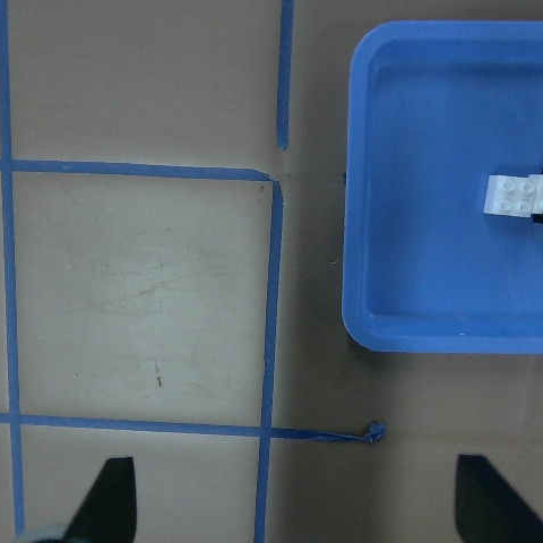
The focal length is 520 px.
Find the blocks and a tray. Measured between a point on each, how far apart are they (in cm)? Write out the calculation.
Blocks: at (531, 195), depth ≈ 43.2 cm
Tray: at (436, 283), depth ≈ 46.8 cm
Gap across the image ≈ 9.9 cm
Depth gap = 46.8 − 43.2 = 3.6 cm
Total distance = √(gap across the image² + depth gap²) = √(9.9² + 3.6²) = 10.5 cm
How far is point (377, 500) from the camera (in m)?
0.508
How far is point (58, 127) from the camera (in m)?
0.458
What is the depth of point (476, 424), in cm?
49.1
